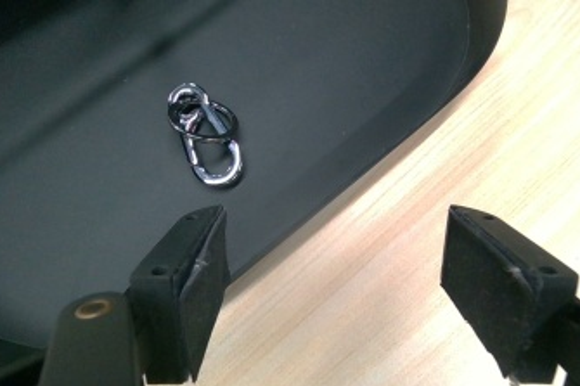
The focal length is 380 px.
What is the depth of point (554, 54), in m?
0.207
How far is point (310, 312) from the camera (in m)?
0.167
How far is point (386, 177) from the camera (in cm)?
18.2
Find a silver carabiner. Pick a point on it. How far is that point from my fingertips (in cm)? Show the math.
Where the fingertips would meet: at (331, 232), depth ≈ 11.4 cm
Silver carabiner: at (193, 108), depth ≈ 17.4 cm
Forward = object depth - fingertip depth = 17.4 - 11.4 = 6.0 cm
Right of the fingertips ≈ -5.9 cm
Down from the fingertips ≈ -5.4 cm
Straight-line distance = √(forward² + right² + down²) = √(6.0² + (-5.9)² + (-5.4)²) = 10.0 cm
